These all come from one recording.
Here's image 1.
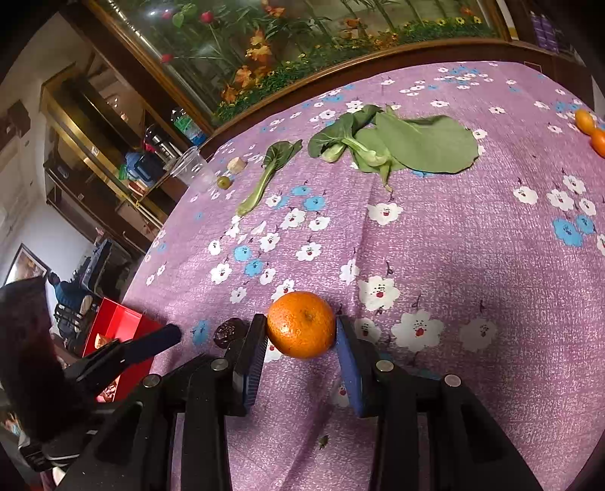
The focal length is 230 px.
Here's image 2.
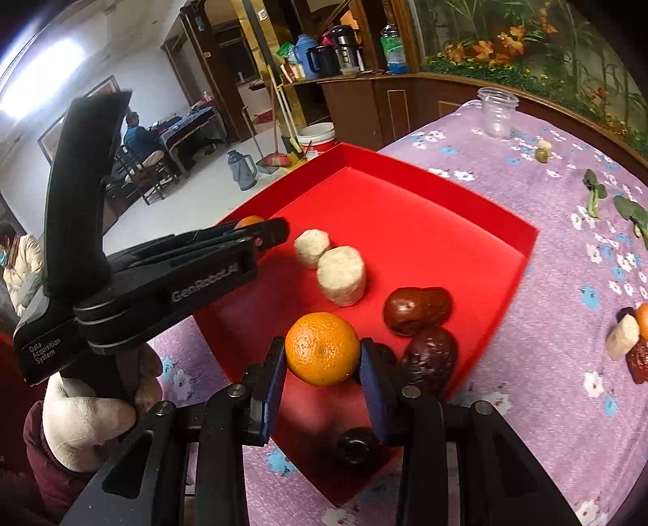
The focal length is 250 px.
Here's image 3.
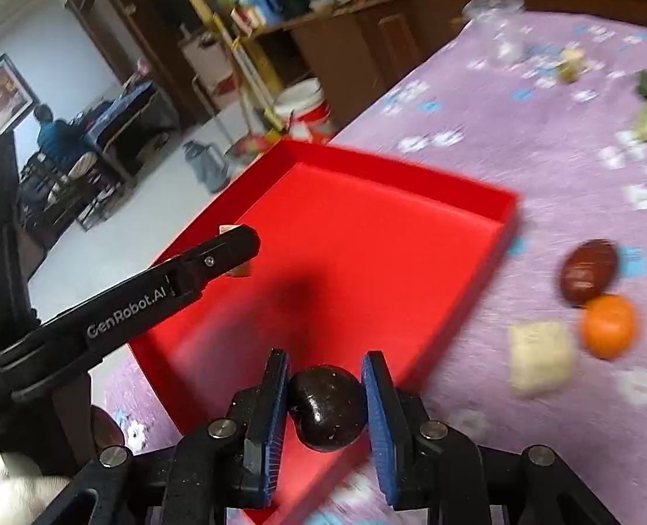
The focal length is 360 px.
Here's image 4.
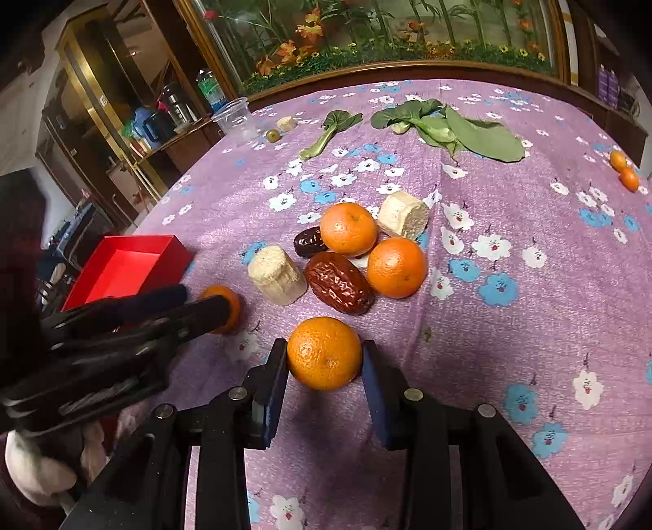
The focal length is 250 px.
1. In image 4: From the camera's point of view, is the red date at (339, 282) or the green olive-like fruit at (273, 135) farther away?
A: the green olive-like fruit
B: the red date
A: the green olive-like fruit
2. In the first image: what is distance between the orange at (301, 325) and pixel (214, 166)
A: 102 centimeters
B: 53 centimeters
B: 53 centimeters
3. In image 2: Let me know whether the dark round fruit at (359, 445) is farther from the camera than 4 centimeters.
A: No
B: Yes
B: Yes
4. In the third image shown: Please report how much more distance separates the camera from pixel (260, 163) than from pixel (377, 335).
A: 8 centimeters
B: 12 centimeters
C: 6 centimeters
B: 12 centimeters
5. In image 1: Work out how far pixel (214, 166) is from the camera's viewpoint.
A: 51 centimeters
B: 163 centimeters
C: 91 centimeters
A: 51 centimeters
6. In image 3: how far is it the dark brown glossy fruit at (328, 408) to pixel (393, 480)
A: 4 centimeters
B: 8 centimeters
A: 4 centimeters
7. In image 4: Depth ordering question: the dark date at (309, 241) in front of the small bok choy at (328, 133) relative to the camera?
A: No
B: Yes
B: Yes
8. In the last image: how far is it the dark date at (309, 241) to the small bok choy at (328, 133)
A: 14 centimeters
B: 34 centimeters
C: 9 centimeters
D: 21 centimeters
D: 21 centimeters
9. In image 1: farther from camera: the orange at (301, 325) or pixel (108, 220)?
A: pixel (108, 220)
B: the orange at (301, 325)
A: pixel (108, 220)
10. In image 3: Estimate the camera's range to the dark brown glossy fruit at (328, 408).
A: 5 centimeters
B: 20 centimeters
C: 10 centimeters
C: 10 centimeters
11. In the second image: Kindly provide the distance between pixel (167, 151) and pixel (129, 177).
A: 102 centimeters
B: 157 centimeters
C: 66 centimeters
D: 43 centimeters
C: 66 centimeters
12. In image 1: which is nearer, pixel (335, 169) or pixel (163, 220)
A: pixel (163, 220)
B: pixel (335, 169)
B: pixel (335, 169)
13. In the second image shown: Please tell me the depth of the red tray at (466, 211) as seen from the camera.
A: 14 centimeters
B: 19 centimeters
B: 19 centimeters
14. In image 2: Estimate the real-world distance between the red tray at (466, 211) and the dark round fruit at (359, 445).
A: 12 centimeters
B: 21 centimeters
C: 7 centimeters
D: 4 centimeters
B: 21 centimeters
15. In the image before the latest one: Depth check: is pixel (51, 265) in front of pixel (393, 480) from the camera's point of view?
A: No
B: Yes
A: No
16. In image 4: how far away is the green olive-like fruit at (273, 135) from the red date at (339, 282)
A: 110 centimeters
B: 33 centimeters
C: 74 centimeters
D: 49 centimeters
B: 33 centimeters
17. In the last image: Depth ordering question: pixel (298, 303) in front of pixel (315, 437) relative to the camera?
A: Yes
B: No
B: No
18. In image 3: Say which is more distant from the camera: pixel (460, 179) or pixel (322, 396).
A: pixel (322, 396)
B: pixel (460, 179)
B: pixel (460, 179)
